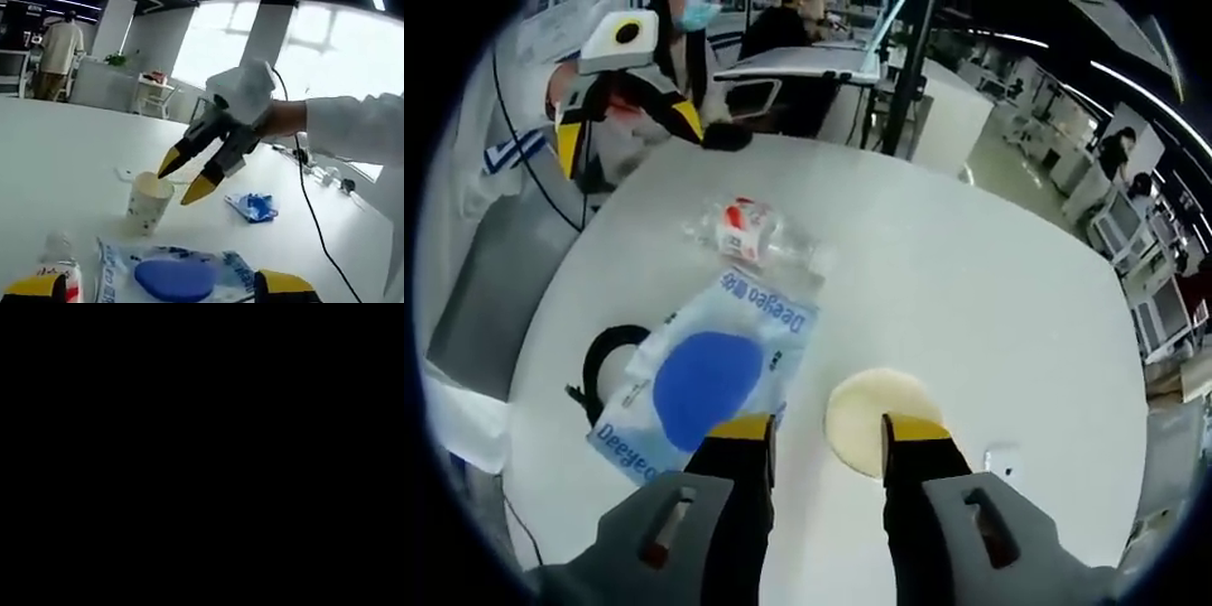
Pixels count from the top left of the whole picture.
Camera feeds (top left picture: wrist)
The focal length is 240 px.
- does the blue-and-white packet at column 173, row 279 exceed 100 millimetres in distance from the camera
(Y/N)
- Y
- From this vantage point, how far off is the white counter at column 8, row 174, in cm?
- 32 centimetres
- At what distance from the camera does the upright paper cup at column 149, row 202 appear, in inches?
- 13 inches
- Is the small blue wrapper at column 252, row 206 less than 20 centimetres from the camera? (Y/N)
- N
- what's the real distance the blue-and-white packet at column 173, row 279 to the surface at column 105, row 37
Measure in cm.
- 594 centimetres
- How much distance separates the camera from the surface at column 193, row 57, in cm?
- 428 centimetres
